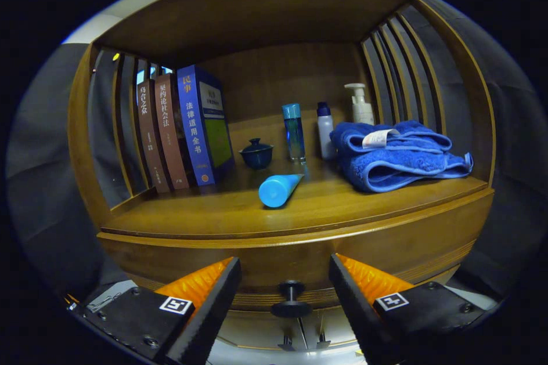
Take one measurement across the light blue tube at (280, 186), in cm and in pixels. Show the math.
Real size ~ 3.0 cm
Opposite edges: (268, 177), (291, 194)
Size in the image = sqrt((291 - 268)**2 + (194 - 177)**2) = 29 px
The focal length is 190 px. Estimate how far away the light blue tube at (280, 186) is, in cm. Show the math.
Distance = focal length * real size / size in the image = 190 * 3.0 / 29 = 19.7 cm
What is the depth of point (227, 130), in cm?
45.4
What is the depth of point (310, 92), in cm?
43.6
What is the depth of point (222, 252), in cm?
13.7
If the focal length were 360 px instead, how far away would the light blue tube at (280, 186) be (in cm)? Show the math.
Distance = focal length * real size / size in the image = 360 * 3.0 / 29 = 37.2 cm
